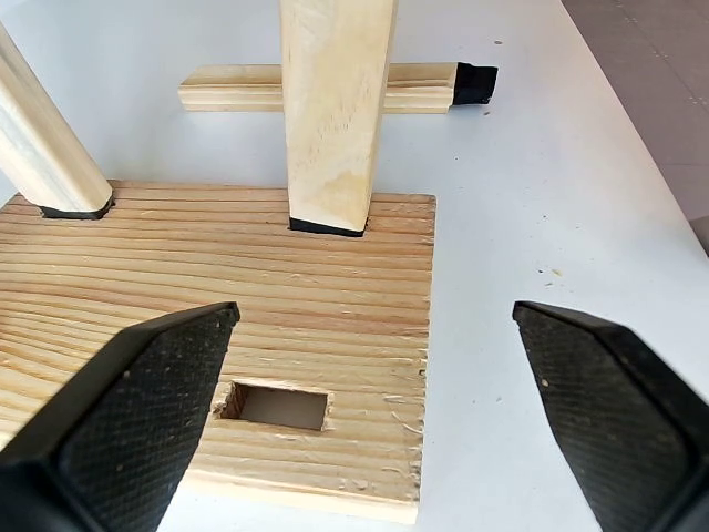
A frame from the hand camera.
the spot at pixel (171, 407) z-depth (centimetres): 7
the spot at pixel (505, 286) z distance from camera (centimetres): 17
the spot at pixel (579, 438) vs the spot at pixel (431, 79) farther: spot at pixel (431, 79)
